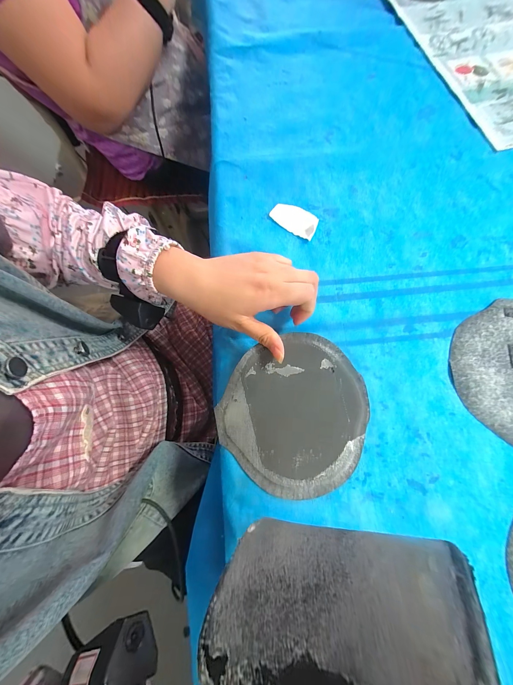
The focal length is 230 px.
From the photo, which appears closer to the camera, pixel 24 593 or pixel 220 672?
pixel 220 672

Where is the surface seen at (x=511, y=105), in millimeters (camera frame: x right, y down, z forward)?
(379, -352, 341)

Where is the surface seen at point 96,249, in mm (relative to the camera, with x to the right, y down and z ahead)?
(-166, -97, 239)

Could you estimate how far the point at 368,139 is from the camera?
13.42 inches

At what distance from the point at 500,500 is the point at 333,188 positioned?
1.266 feet

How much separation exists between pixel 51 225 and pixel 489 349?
18.94 inches

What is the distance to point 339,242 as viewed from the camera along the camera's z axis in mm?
289

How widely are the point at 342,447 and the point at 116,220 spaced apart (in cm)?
33.0

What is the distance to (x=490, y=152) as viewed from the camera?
12.54 inches

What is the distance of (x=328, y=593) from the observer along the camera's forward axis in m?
0.085

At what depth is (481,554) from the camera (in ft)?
0.658

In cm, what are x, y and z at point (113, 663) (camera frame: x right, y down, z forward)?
(-8.4, 18.9, 13.5)

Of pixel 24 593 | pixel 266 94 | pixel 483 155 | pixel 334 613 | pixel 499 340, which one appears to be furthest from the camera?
pixel 266 94

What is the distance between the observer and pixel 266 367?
0.730 feet

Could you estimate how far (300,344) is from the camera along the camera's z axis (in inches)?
8.79

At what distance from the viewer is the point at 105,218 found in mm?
240

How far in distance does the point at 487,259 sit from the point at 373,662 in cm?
38.0

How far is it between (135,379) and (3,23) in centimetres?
49.4

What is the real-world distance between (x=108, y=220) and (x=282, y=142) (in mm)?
273

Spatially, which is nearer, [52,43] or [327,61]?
[52,43]

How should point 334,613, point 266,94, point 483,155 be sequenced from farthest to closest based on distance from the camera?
point 266,94, point 483,155, point 334,613

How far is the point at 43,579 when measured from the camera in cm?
17.4
